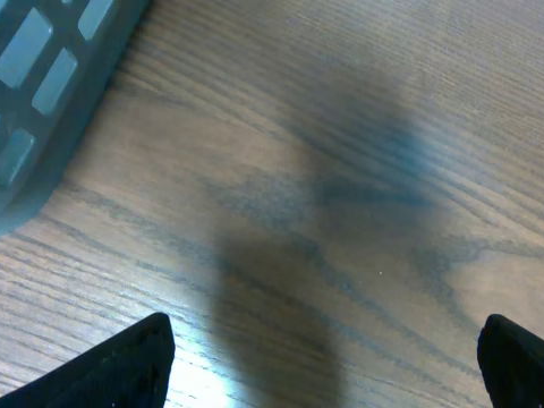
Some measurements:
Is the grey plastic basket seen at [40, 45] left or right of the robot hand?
Left
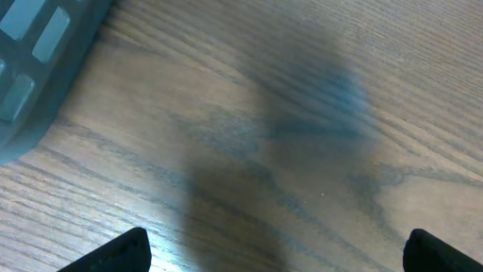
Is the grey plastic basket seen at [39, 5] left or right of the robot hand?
Left
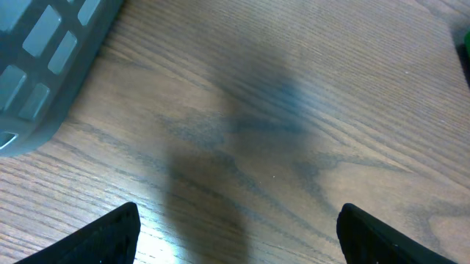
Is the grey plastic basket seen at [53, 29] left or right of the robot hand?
Left
